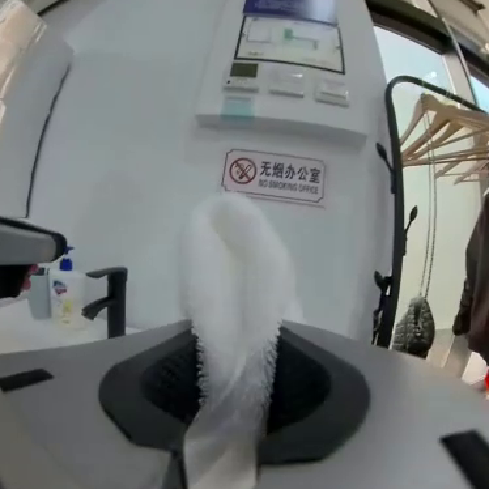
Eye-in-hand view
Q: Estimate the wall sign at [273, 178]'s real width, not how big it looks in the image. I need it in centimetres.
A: 11.0 cm
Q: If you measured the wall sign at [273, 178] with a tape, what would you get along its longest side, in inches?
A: 9.7 in
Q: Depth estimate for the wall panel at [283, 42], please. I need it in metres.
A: 0.433 m
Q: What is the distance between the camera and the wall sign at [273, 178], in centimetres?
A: 46.2 cm
